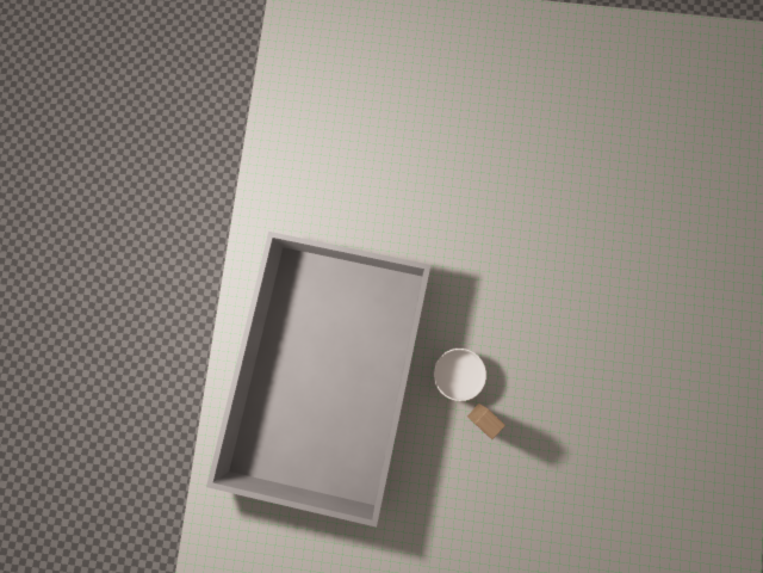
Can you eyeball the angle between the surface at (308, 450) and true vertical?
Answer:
90 deg
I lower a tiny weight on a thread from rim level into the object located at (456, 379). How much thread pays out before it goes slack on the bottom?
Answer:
30 millimeters
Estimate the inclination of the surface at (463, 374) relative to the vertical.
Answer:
90 deg
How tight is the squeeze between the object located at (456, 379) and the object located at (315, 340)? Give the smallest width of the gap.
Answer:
43 millimeters
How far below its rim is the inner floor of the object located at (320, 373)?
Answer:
85 millimeters
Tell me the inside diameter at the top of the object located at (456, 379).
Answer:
83 millimeters
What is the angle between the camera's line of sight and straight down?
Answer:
7 deg
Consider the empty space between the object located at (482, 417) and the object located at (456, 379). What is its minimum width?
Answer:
18 millimeters
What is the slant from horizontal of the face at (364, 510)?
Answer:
90 deg
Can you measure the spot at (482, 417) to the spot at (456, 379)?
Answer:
111 millimeters
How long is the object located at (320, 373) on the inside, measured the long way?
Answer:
394 millimeters
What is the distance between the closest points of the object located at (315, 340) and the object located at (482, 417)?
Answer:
115 millimeters
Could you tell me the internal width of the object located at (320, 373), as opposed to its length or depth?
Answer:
252 millimeters
